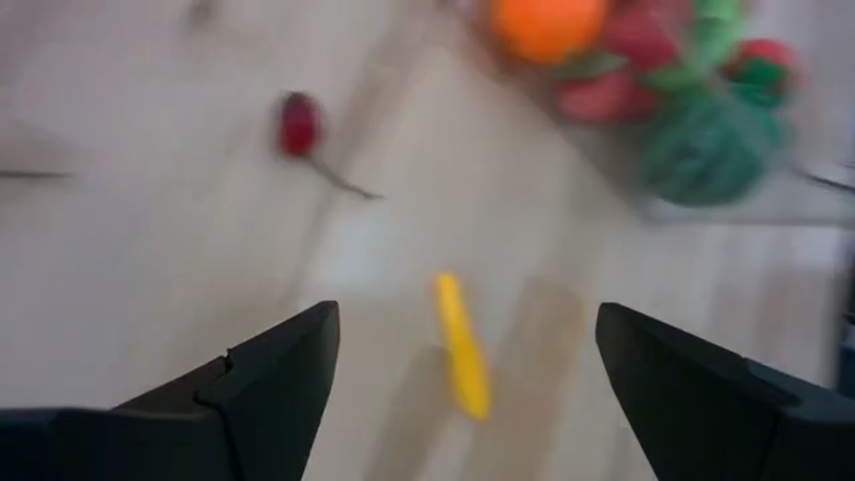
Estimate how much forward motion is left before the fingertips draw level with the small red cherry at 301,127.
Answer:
6.6 cm
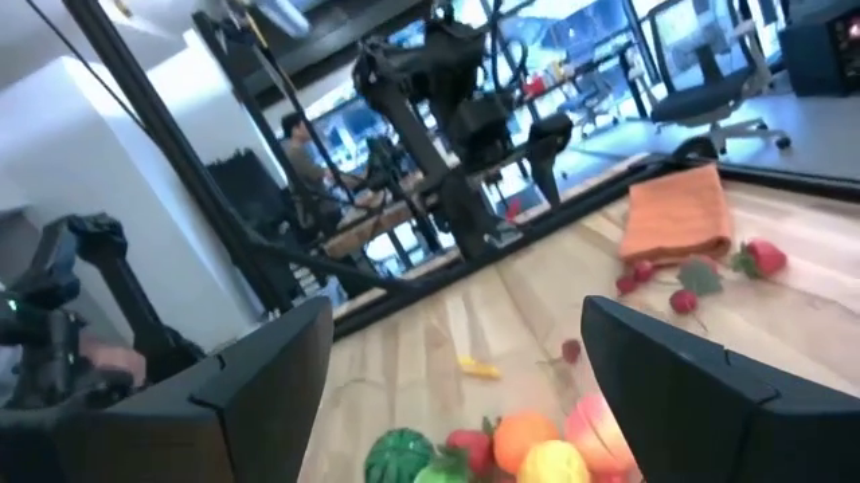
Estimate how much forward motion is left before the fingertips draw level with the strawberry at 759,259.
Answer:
28.0 cm
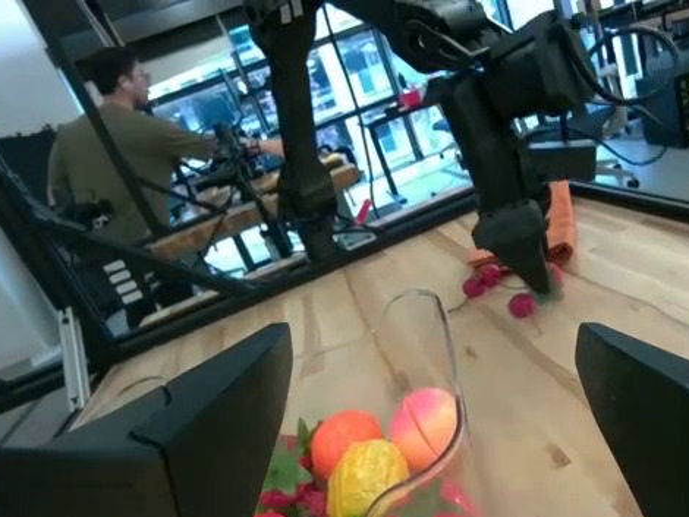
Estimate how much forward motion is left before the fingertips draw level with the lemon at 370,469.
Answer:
11.7 cm
